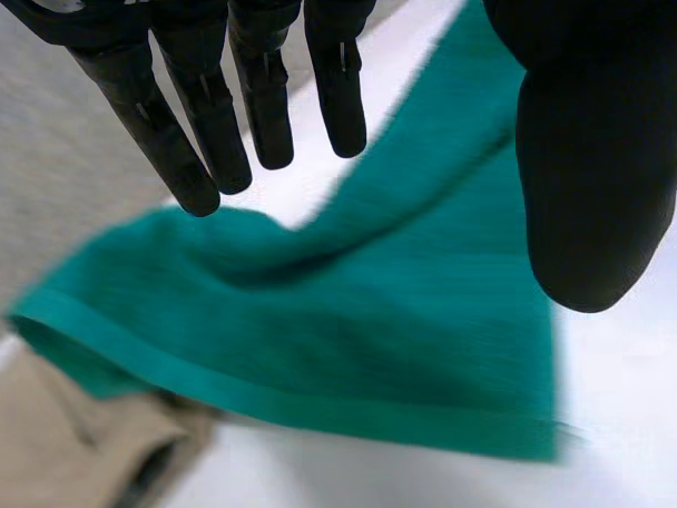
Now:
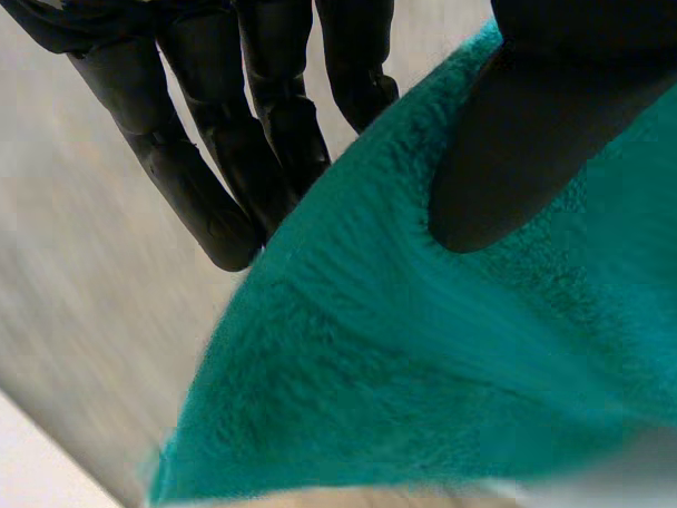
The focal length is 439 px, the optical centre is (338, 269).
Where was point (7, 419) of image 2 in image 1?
out of view
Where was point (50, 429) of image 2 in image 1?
out of view
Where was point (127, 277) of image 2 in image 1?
out of view
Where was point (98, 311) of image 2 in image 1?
out of view
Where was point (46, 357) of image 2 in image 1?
out of view
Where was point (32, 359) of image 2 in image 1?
out of view
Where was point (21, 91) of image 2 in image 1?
out of view
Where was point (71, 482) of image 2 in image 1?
out of view
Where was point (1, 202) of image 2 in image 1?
out of view
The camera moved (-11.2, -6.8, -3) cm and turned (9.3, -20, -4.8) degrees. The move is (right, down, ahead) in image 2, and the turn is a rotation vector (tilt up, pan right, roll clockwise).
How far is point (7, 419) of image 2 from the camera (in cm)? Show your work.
In image 1: out of view, so can't triangulate
Depth ~ 56.6 cm
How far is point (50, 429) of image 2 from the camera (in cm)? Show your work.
In image 1: out of view, so can't triangulate
Depth ~ 59.0 cm
